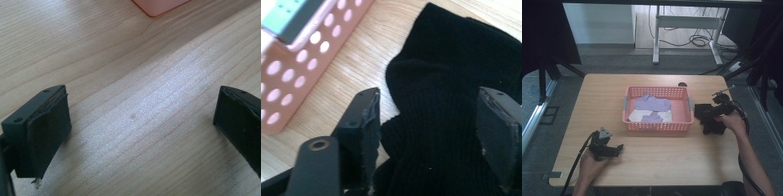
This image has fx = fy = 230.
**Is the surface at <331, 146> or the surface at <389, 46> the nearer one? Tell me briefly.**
The surface at <331, 146>, I think.

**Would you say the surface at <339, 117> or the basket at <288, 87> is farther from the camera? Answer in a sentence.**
The surface at <339, 117> is further.

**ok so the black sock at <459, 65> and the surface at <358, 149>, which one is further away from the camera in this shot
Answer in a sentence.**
The black sock at <459, 65>, it's more distant.

